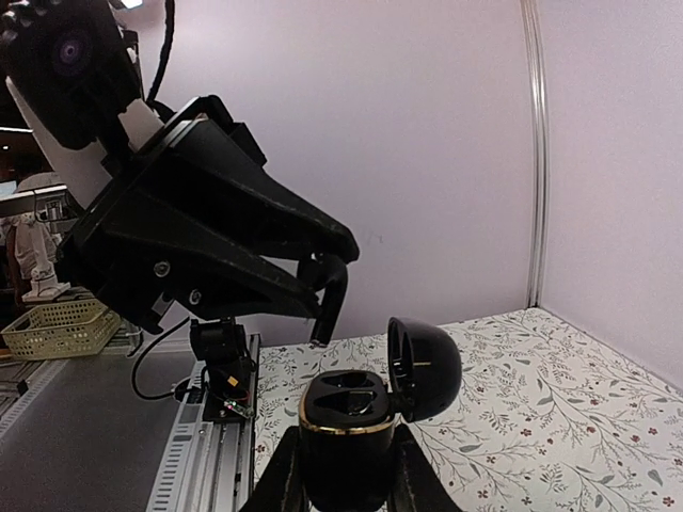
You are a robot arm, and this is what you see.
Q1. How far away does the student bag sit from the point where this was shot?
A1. I can't find the student bag in this picture.

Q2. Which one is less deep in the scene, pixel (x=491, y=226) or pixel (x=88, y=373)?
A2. Pixel (x=88, y=373).

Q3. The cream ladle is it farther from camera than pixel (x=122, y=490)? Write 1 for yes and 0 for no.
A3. No cream ladle in view, so I can't say.

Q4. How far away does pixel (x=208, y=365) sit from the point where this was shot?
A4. 0.553m.

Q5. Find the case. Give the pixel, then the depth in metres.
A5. (x=347, y=428), 0.072m

